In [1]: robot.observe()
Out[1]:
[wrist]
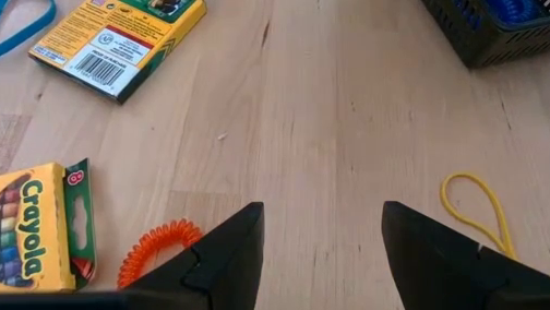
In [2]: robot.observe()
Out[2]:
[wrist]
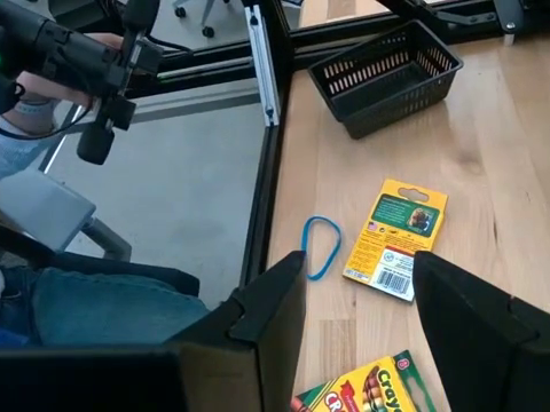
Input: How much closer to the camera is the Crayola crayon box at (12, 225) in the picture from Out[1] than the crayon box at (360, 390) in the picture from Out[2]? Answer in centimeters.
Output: 13.0 cm
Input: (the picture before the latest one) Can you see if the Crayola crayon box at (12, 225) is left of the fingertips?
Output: yes
